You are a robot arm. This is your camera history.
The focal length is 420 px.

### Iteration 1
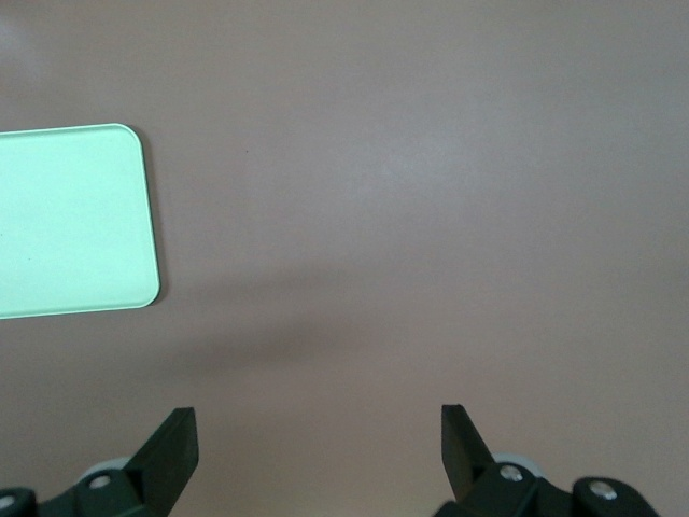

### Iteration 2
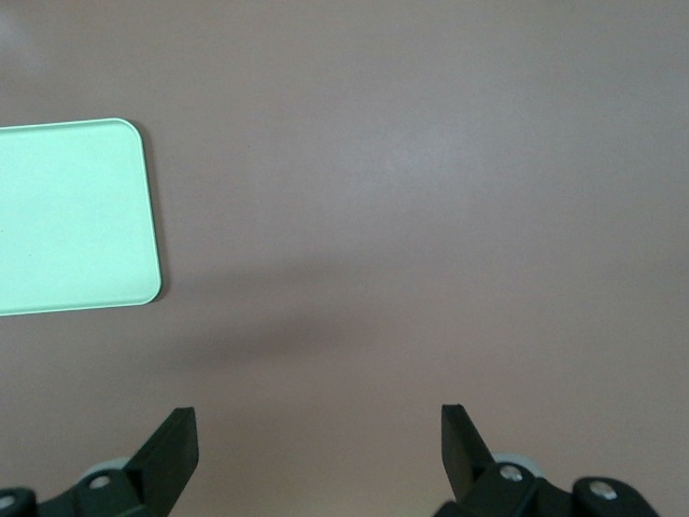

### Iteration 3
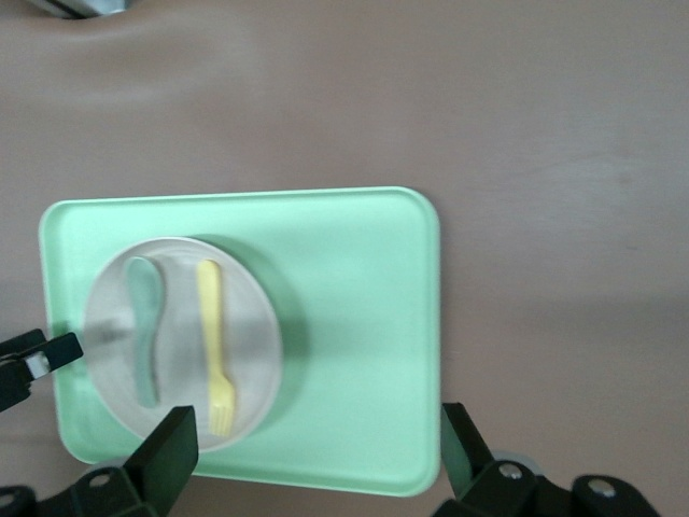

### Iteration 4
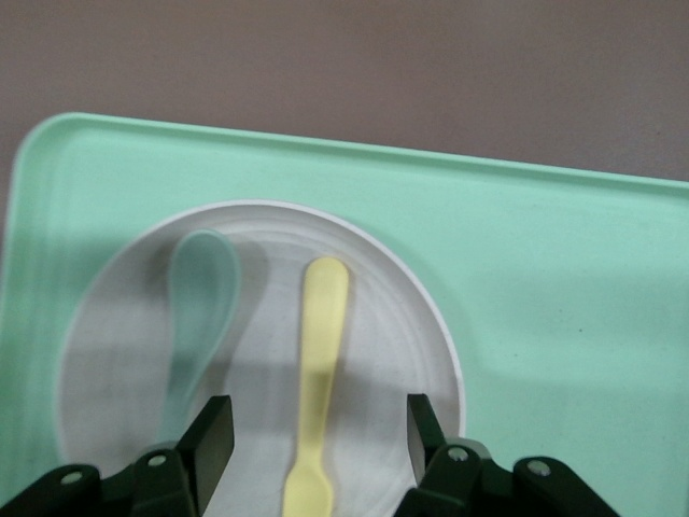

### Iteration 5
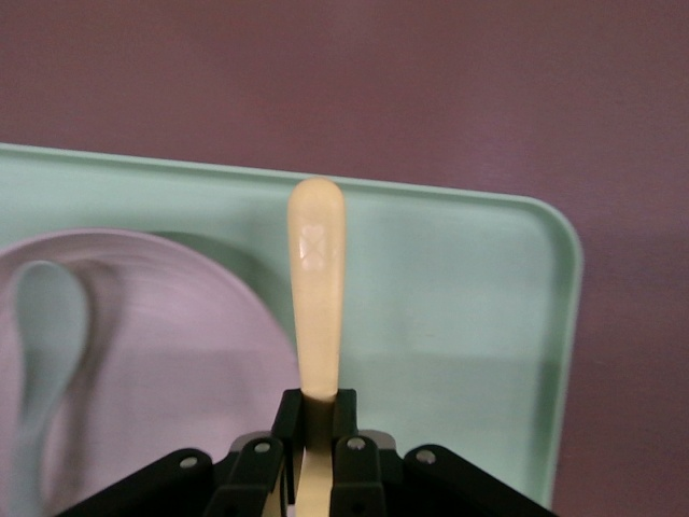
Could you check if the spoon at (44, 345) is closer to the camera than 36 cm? Yep
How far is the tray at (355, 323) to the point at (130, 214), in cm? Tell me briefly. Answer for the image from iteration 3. Close to 23.6 cm.
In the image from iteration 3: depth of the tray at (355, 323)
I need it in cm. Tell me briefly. The camera is 36.1 cm from the tray at (355, 323).
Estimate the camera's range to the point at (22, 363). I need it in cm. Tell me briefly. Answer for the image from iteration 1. 63.2 cm or so.
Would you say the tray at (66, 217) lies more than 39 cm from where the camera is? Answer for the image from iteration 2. Yep
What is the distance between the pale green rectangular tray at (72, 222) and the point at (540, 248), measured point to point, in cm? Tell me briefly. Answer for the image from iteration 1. Estimated: 68.9 cm.
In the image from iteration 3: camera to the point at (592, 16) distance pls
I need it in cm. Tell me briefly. Around 30.5 cm.
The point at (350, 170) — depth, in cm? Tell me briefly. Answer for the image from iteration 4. Approximately 21.9 cm.
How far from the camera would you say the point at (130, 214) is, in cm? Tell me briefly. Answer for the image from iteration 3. Somewhere near 39.2 cm.
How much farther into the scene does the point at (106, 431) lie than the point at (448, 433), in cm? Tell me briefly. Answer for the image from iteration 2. Something like 50.3 cm.
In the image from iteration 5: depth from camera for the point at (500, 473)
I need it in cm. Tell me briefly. I'd say 22.7 cm.
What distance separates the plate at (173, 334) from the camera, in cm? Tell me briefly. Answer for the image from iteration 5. About 21.9 cm.
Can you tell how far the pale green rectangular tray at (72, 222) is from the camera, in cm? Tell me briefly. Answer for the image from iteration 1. Estimated at 60.4 cm.
